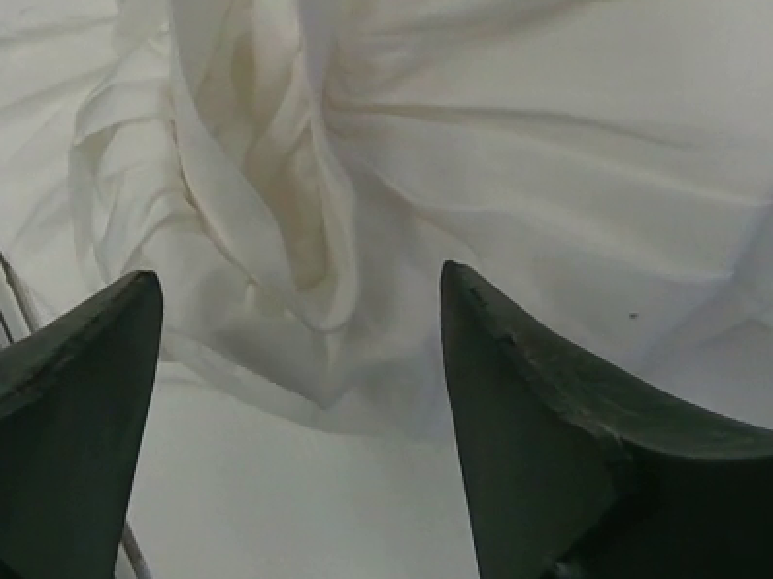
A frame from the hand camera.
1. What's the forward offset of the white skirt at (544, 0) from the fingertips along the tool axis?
8.6 centimeters
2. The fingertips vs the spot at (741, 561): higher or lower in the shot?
higher
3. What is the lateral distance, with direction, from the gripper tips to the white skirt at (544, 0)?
6.3 centimeters to the right
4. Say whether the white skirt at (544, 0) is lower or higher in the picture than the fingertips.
higher
